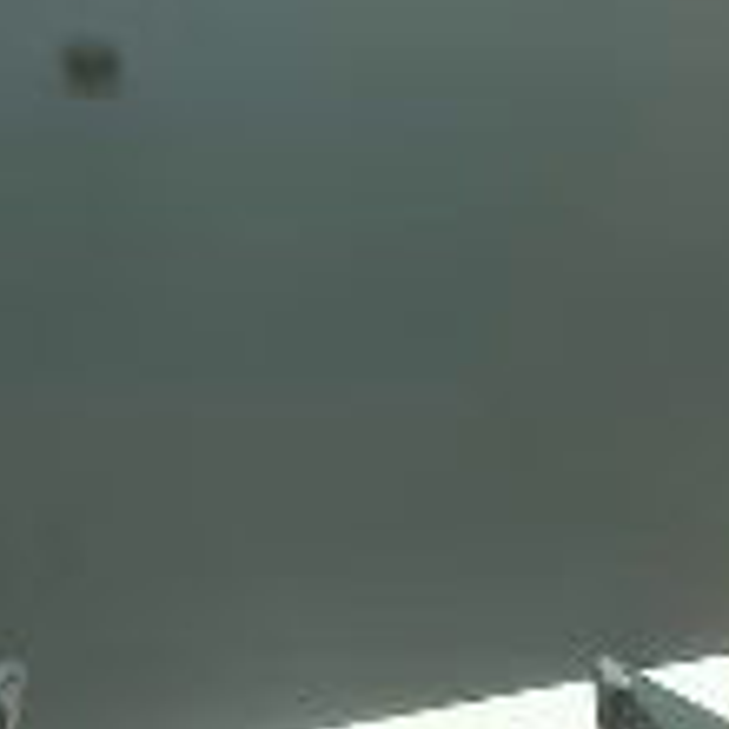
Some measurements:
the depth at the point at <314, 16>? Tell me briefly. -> The camera depth at the point at <314, 16> is 47.1cm.
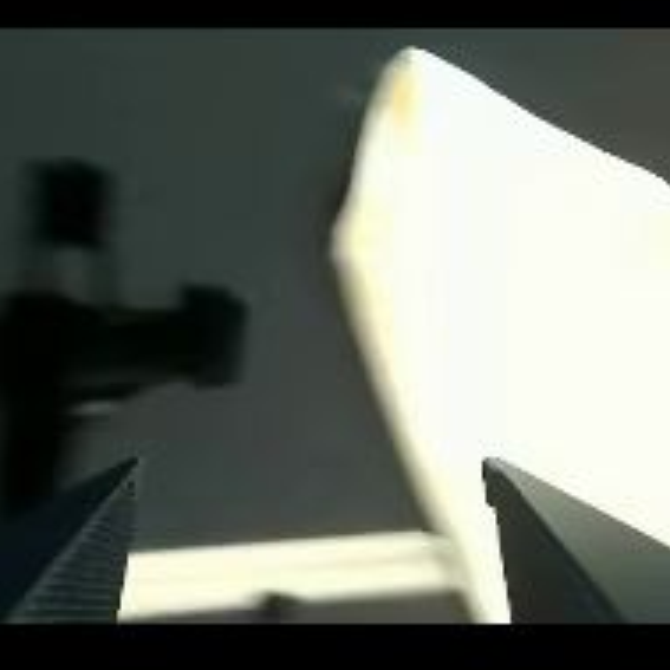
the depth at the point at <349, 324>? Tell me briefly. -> The camera depth at the point at <349, 324> is 28.9cm.
